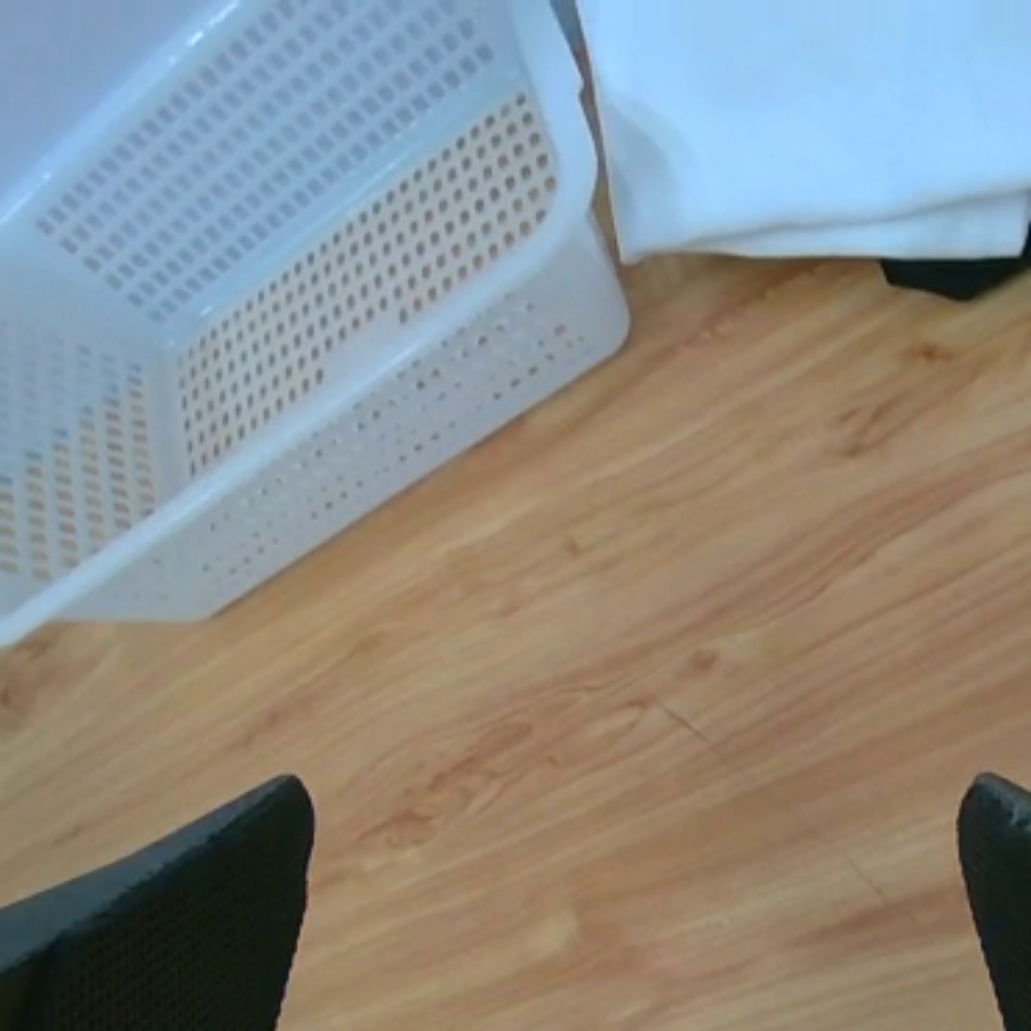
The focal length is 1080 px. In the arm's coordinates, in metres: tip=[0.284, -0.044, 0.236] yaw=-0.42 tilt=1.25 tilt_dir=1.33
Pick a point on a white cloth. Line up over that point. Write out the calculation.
White cloth: at (773, 126)
Where the gripper would land: (986, 938)
Offset right in the image ≈ -0.022 m
Offset up in the image ≈ 0.251 m
Image right, in the arm's axes = (cos(yaw), sin(yaw)) = (cos(-0.42), sin(-0.42)) = (0.913, -0.408)
Image up, in the arm's axes = (-sin(yaw), cos(yaw)) = (0.408, 0.913)
Move = offset right · image right + offset up · image up = -0.022 · (0.913, -0.408) + 0.251 · (0.408, 0.913) = (0.082, 0.238) m
Target = tip + move = (0.284, -0.044) + (0.082, 0.238) = (0.366, 0.194) m
Distance to move = √(0.082² + 0.238²) = 0.252 m
Lined up before the move (within 0.02 m)? 0.252 ≥ 0.02, so no
